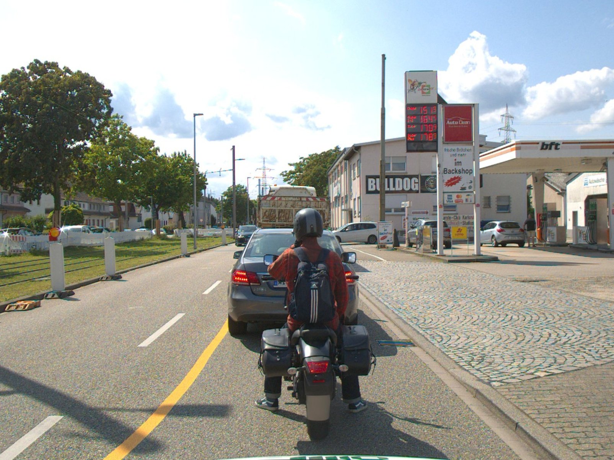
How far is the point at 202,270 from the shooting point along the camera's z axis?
20.8 meters

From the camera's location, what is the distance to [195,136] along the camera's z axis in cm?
4154

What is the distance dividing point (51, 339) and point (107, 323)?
142 centimetres

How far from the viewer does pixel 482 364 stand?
22.3ft

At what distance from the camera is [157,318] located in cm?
1031

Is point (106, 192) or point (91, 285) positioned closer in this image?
point (91, 285)

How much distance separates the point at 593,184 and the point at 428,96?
2605 cm

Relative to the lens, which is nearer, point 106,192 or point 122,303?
point 122,303

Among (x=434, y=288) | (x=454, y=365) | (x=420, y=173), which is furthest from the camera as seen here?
(x=420, y=173)

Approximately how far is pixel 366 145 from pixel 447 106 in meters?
24.1

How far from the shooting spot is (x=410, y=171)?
49.8m

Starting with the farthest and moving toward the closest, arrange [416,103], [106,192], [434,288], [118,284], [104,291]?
1. [106,192]
2. [416,103]
3. [118,284]
4. [104,291]
5. [434,288]

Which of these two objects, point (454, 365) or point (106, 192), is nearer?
point (454, 365)

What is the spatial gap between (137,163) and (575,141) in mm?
42297

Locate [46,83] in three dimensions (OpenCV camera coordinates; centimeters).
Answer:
(-1603, -857, 3802)

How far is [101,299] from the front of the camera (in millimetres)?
13589

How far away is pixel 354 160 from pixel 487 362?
4816cm

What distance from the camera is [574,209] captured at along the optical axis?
161 feet

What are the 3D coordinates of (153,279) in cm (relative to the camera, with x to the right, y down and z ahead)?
(-446, 137, 1798)

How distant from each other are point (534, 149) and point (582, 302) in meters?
19.0

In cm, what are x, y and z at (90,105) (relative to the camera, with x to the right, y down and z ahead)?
(-1554, -854, 4439)

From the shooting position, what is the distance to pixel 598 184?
4509 cm

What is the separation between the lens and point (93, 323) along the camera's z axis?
1000cm
